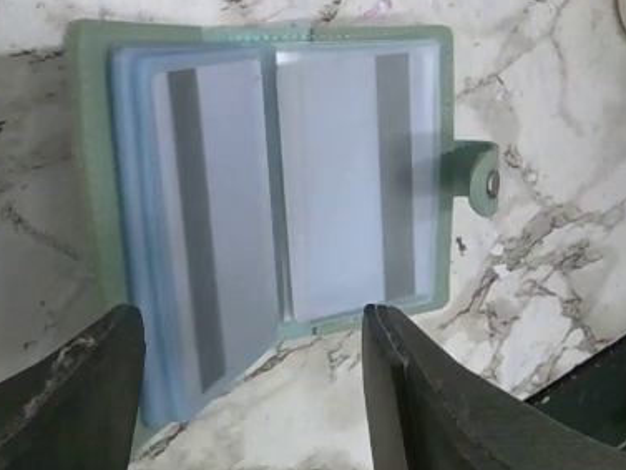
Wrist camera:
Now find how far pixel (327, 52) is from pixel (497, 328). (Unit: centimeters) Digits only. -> 16.5
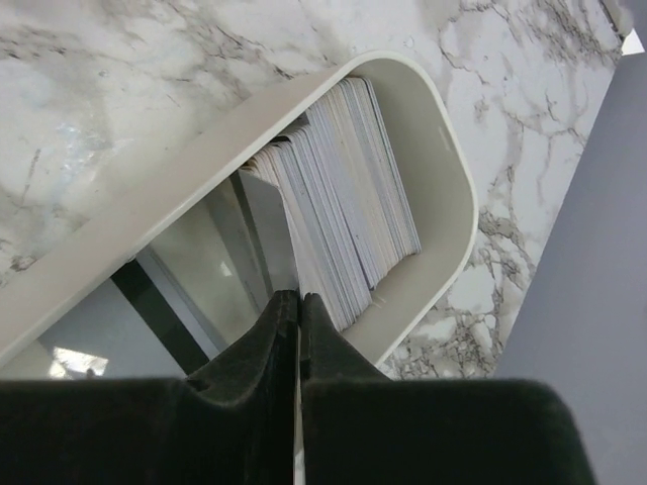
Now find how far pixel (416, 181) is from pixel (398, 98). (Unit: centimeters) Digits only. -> 4.0
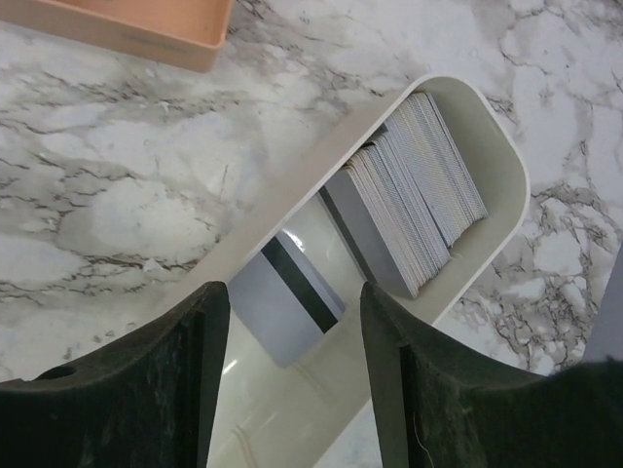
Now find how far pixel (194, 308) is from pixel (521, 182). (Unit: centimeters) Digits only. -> 20.7
